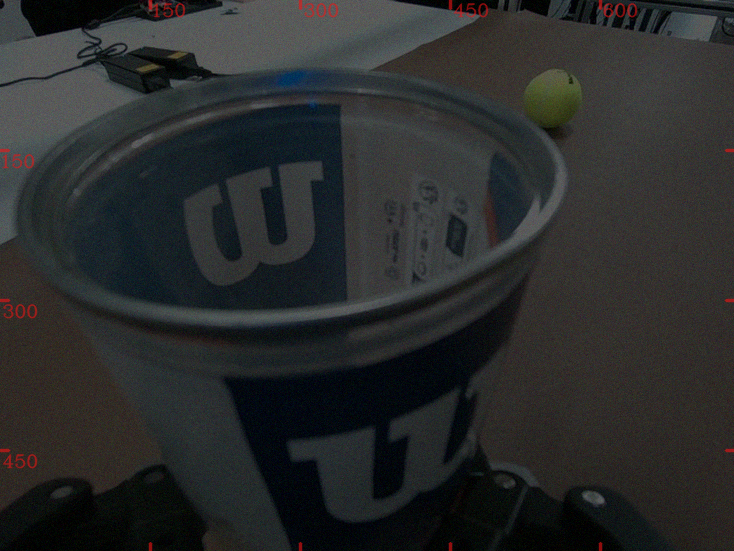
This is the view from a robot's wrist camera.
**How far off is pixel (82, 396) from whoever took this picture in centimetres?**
27.2 centimeters

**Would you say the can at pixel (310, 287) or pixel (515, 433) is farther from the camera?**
Pixel (515, 433)

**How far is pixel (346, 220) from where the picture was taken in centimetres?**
14.6 centimeters

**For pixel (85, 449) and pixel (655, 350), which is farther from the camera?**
Pixel (655, 350)

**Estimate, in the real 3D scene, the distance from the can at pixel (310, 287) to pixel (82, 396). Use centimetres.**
20.6 centimeters

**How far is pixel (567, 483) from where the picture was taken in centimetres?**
23.4 centimeters

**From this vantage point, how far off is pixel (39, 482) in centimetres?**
23.4 centimeters

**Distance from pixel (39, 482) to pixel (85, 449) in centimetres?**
2.4 centimeters

